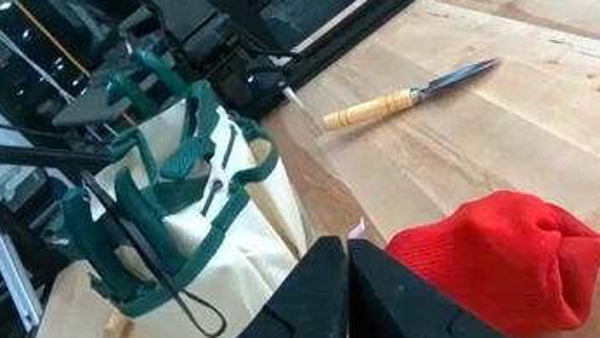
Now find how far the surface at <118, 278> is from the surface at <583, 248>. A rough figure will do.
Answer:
Around 24 centimetres
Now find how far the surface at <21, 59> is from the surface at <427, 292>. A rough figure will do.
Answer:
Around 397 centimetres
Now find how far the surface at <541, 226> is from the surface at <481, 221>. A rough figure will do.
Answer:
Around 3 centimetres
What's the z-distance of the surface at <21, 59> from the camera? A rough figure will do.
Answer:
Around 356 centimetres
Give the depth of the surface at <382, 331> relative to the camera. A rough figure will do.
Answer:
Around 8 centimetres
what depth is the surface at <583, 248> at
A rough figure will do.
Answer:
Around 24 centimetres
